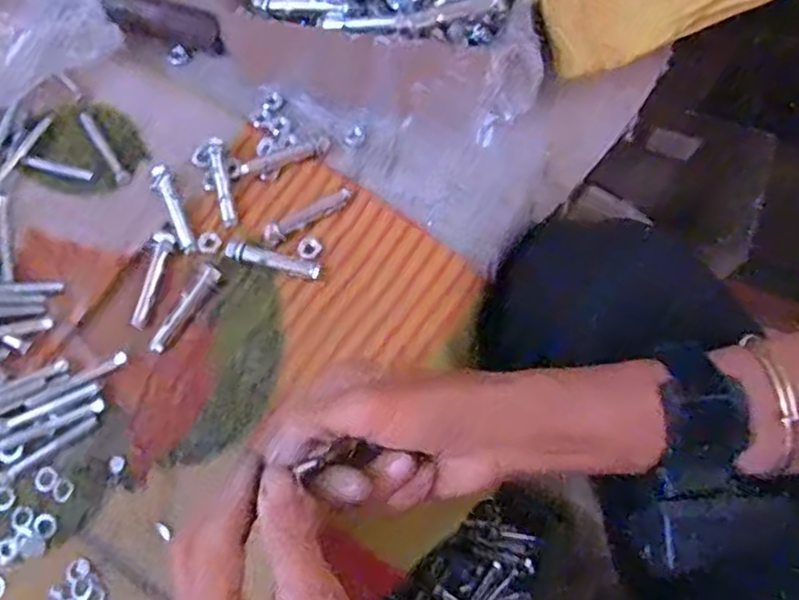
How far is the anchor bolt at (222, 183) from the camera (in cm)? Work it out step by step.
Edges: (213, 138), (230, 227)
True span ≈ 5.6 cm
Span in pixels = sqrt((230 - 213)^2 + (227 - 138)^2) = 91 px
Focal length ≈ 710 px
Distance from the camera = focal length * true span / span in pixels = 710 * 5.6 / 91 = 43.7 cm
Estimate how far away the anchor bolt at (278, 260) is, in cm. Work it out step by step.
Edges: (224, 248), (320, 272)
True span ≈ 5.9 cm
Span in pixels = sqrt((320 - 224)^2 + (272 - 248)^2) = 99 px
Distance from the camera = focal length * true span / span in pixels = 710 * 5.9 / 99 = 42.3 cm
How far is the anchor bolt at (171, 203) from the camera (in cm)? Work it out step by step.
Edges: (155, 165), (187, 254)
True span ≈ 5.7 cm
Span in pixels = sqrt((187 - 155)^2 + (254 - 165)^2) = 95 px
Distance from the camera = focal length * true span / span in pixels = 710 * 5.7 / 95 = 42.6 cm
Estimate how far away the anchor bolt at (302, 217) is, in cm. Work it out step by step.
Edges: (263, 240), (351, 190)
True span ≈ 6.2 cm
Span in pixels = sqrt((351 - 263)^2 + (240 - 190)^2) = 101 px
Distance from the camera = focal length * true span / span in pixels = 710 * 6.2 / 101 = 43.6 cm
